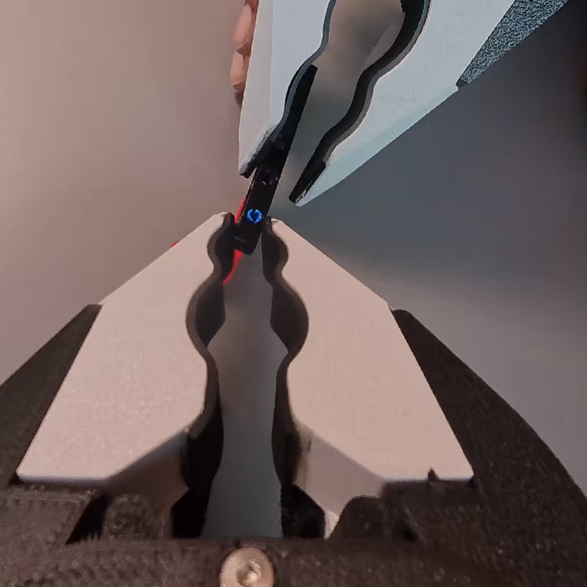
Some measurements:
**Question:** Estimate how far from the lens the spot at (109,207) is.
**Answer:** The distance from the camera to the spot at (109,207) is 15 cm.

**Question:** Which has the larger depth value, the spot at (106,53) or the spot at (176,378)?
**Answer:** Of the spot at (106,53) and the spot at (176,378), the camera is farther from the spot at (106,53).

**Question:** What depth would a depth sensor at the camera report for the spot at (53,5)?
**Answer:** Looking through the camera, the spot at (53,5) is about 16 cm away.

